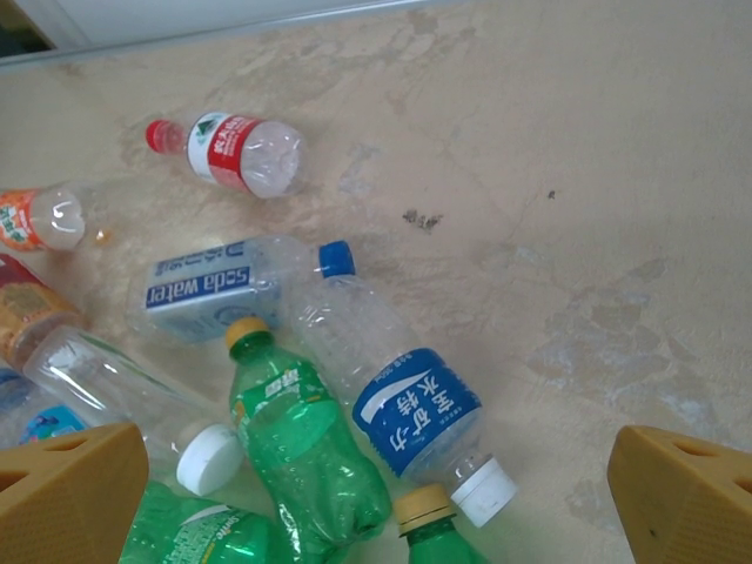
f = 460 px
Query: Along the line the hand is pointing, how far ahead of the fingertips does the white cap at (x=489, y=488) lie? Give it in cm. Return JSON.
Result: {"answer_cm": 9.1}
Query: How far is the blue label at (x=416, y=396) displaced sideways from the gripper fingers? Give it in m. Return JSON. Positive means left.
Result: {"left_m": -0.020}
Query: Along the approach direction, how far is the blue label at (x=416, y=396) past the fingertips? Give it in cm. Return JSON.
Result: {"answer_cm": 12.0}
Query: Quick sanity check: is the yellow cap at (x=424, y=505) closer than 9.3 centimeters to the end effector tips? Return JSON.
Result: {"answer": false}
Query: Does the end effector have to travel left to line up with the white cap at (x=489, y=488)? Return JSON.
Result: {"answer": false}
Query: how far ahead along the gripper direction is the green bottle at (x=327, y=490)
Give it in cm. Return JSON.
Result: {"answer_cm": 9.6}
